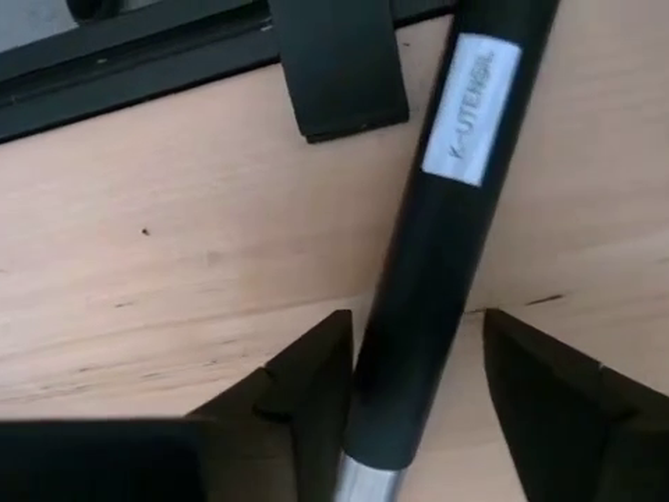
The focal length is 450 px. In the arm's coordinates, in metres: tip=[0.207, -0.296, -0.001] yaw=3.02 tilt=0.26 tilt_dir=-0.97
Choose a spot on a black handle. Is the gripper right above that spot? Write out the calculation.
Black handle: at (501, 27)
Spot straight below the gripper: (420, 333)
Gap right in the picture ≈ 0.017 m
Gap up in the picture ≈ 0.068 m
Picture right, in the arm's axes = (cos(yaw), sin(yaw)) = (cos(3.02), sin(3.02)) = (-0.993, 0.121)
Picture up, in the arm's axes = (-sin(yaw), cos(yaw)) = (-0.121, -0.993)
Move = gap right × picture right + gap up × picture up = 0.017 × (-0.993, 0.121) + 0.068 × (-0.121, -0.993) = (-0.025, -0.065) m
Target = tip + move = (0.207, -0.296) + (-0.025, -0.065) = (0.182, -0.361) m
Distance to move = √((-0.025)² + (-0.065)²) = 0.070 m
Lined up (within 0.02 m)? 0.070 ≥ 0.02, so no
